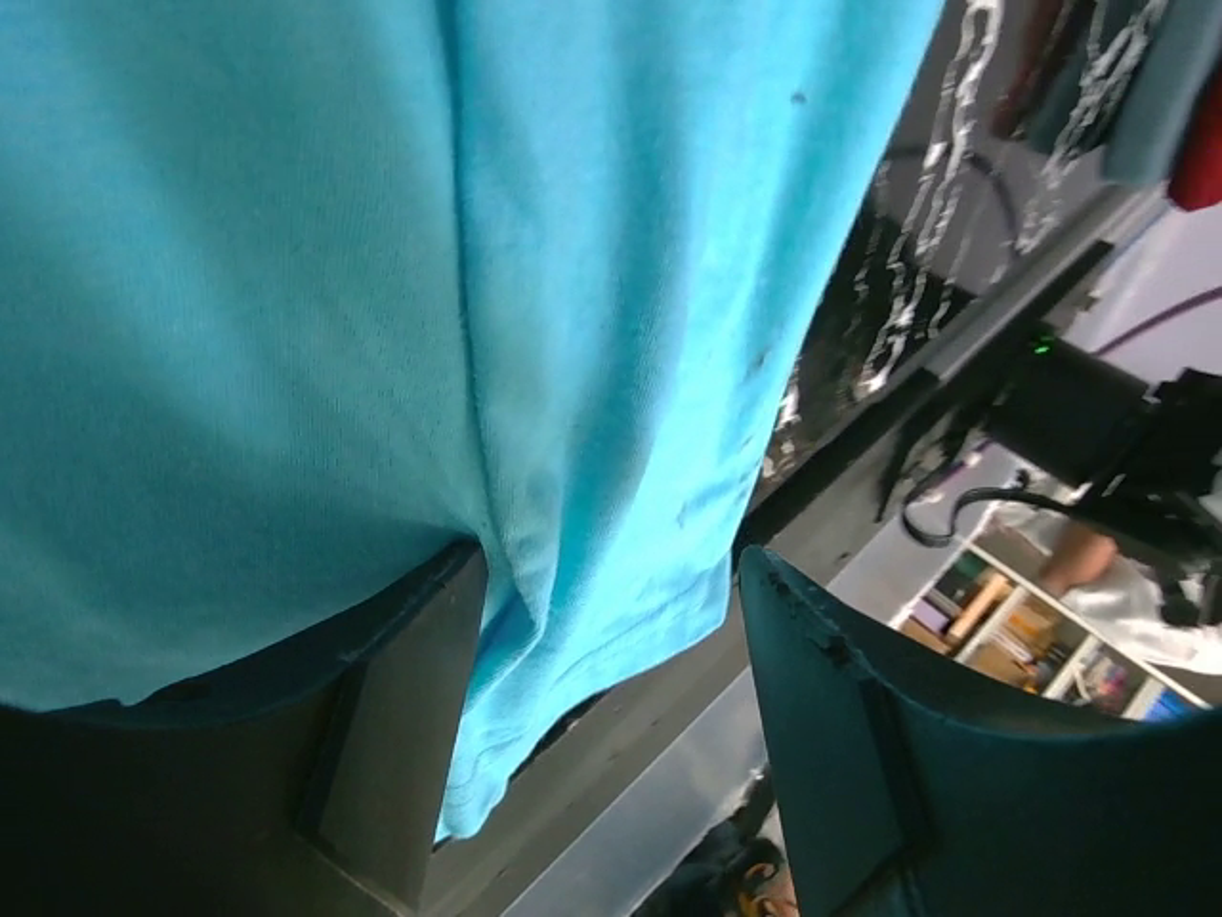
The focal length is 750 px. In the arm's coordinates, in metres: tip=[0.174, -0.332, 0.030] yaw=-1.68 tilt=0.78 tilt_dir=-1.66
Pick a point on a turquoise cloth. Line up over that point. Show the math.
Turquoise cloth: at (379, 281)
Spot straight below the gripper: (563, 526)
Error right in the image ≈ -0.022 m
Error up in the image ≈ 0.067 m
Image right, in the arm's axes = (cos(yaw), sin(yaw)) = (cos(-1.68), sin(-1.68)) = (-0.109, -0.994)
Image up, in the arm's axes = (-sin(yaw), cos(yaw)) = (0.994, -0.109)
Move = error right × image right + error up × image up = -0.022 × (-0.109, -0.994) + 0.067 × (0.994, -0.109) = (0.069, 0.015) m
Goal = tip + move = (0.174, -0.332) + (0.069, 0.015) = (0.243, -0.317) m
Length of the move = √(0.069² + 0.015²) = 0.071 m
Lined up before moving (within 0.02 m)? 0.071 ≥ 0.02, so no
